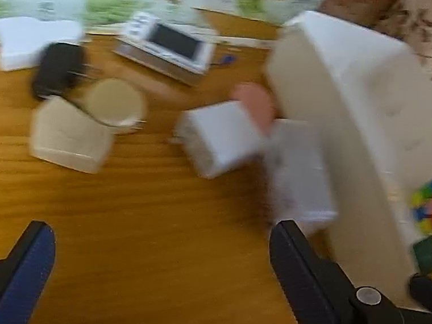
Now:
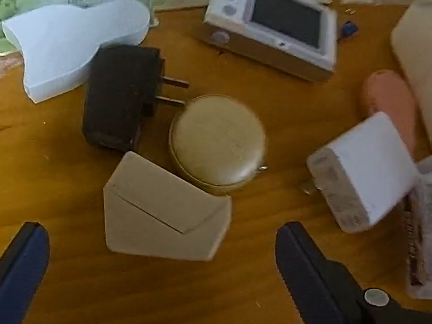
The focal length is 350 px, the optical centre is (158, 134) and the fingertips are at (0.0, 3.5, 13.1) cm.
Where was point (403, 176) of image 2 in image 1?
[252, 142]
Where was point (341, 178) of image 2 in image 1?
[196, 132]
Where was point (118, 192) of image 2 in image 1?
[41, 117]
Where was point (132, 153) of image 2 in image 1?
[54, 96]
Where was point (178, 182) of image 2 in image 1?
[81, 114]
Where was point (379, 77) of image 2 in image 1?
[244, 86]
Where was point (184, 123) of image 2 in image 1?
[92, 89]
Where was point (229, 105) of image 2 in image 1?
[124, 86]
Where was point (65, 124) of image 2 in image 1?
[20, 85]
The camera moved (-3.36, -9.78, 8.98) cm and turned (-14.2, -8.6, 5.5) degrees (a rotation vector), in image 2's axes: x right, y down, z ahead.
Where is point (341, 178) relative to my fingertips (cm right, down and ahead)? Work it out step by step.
In image 1: (196, 132)
Lens distortion: significant, but it mostly cancels in the depth
With the camera's turn undone = (196, 132) rotated by (14.2, 8.6, -5.5) degrees = (248, 35)
Parallax in y = 35 − 178 = -143 px
Pixels from centre = 35 − 134 = -99 px
Depth = (focal length × move down − pixels from centre × move ahead) ÷ parallax = (350 × (-9.78) − (-99) × 8.98) ÷ (-143) = (-3423 − (-889.02)) ÷ (-143) = -2533.98 ÷ (-143) = 17.7 cm
Right of the camera ≈ 10.3 cm
Down from the camera ≈ 2.5 cm
From the fingertips = (right, down, depth) − fingertips = (10.3, 2.5, 17.7) − (0.0, 3.5, 13.1) = (10.3, -1.0, 4.6) cm
Is that point where the fingertips would close? no
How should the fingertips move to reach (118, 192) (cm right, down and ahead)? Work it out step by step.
In image 1: (41, 117)
Lens distortion: small
With the camera's turn undone = (41, 117) rotated by (14.2, 8.6, -5.5) degrees = (89, 39)
Parallax in y = 39 − 192 = -153 px
Pixels from centre = 39 − 134 = -95 px
Depth = (focal length × move down − pixels from centre × move ahead) ÷ parallax = (350 × (-9.78) − (-95) × 8.98) ÷ (-153) = (-3423 − (-853.1)) ÷ (-153) = -2569.9 ÷ (-153) = 16.8 cm
Right of the camera = (x − centre x) × depth ÷ focal length = (118 − 158) × 16.8 ÷ 350 = -1.9 cm
Down from the camera = (y − centre y) × depth ÷ focal length = (192 − 134) × 16.8 ÷ 350 = 2.8 cm
From the fingertips = (right, down, depth) − fingertips = (-1.9, 2.8, 16.8) − (0.0, 3.5, 13.1) = (-1.9, -0.7, 3.7) cm
Is that point where the fingertips would close? no
